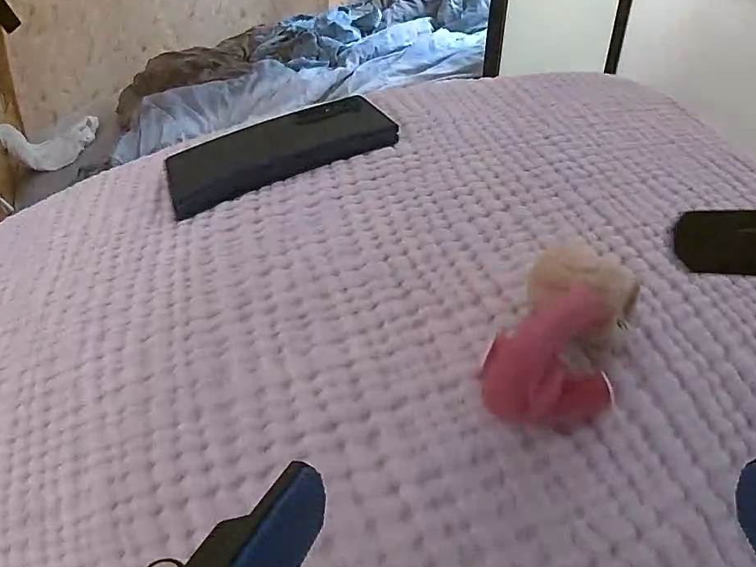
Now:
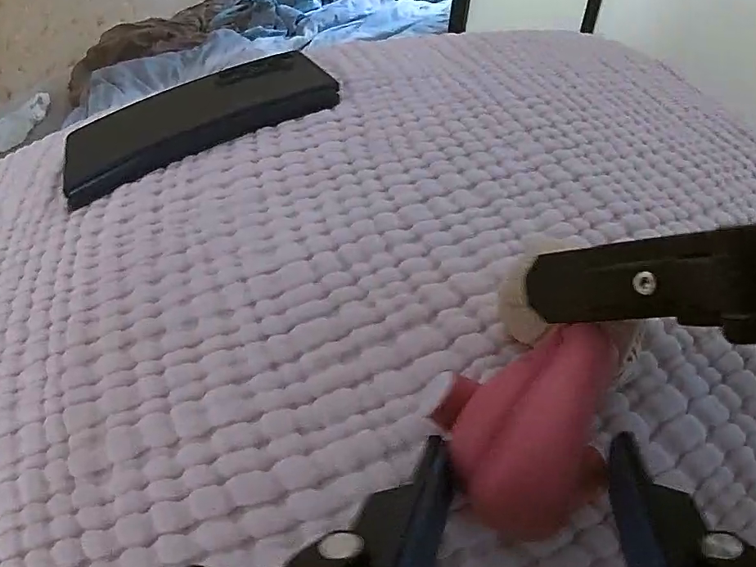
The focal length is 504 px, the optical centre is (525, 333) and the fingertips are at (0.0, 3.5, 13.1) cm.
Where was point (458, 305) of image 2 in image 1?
[497, 294]
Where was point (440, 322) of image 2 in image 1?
[484, 305]
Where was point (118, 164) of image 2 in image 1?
[215, 185]
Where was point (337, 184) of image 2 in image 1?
[403, 206]
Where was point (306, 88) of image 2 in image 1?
[371, 130]
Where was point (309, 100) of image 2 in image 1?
[375, 139]
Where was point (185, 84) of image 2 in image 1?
[265, 122]
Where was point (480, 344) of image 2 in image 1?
[512, 320]
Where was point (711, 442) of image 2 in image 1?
[683, 390]
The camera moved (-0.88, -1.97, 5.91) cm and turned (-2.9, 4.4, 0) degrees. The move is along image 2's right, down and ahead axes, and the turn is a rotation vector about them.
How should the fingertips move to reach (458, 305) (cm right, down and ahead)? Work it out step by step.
Match in image 1: (497, 294)
Lens distortion: small
Without the rotation = (497, 294) rotated by (2.9, -4.4, 0) degrees = (458, 268)
Disparity in y = 268 - 305 = -37 px
Pixels from centre = 268 - 333 = -65 px
Depth = (focal length * move down - pixels from centre * move ahead) / disparity = (504 * (-1.97) - (-65) * 5.91) / (-37) = (-992.88 - (-384.15)) / (-37) = -608.73 / (-37) = 16.5 cm
Right of the camera = (x - centre x) * depth / focal length = (458 - 525) * 16.5 / 504 = -2.2 cm
Down from the camera = (y - centre y) * depth / focal length = (305 - 333) * 16.5 / 504 = -0.9 cm
Offset = (right, down, depth) - fingertips = (-2.2, -0.9, 16.5) - (0.0, 3.5, 13.1) = (-2.2, -4.4, 3.4) cm
Between the fingers? no
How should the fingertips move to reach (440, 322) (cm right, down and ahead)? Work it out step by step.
Match in image 1: (484, 305)
Lens distortion: small
Without the rotation = (484, 305) rotated by (2.9, -4.4, 0) degrees = (444, 279)
Disparity in y = 279 - 322 = -43 px
Pixels from centre = 279 - 333 = -54 px
Depth = (focal length * move down - pixels from centre * move ahead) / disparity = (504 * (-1.97) - (-54) * 5.91) / (-43) = (-992.88 - (-319.14)) / (-43) = -673.74 / (-43) = 15.7 cm
Right of the camera = (x - centre x) * depth / focal length = (440 - 525) * 15.7 / 504 = -2.6 cm
Down from the camera = (y - centre y) * depth / focal length = (322 - 333) * 15.7 / 504 = -0.3 cm
Offset = (right, down, depth) - fingertips = (-2.6, -0.3, 15.7) - (0.0, 3.5, 13.1) = (-2.6, -3.8, 2.6) cm
Between the fingers? no
